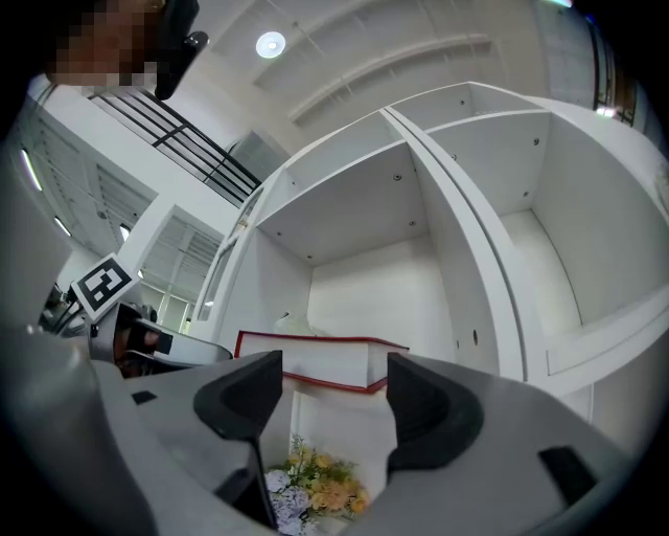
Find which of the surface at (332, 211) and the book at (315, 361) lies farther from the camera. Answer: The surface at (332, 211) is further away.
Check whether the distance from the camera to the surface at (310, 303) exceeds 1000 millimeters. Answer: no
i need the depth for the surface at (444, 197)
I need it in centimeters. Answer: Roughly 12.5 centimeters.
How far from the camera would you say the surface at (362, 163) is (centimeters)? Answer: Around 23.7 centimeters.
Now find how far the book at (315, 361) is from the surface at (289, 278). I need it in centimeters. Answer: Just about 35.1 centimeters.
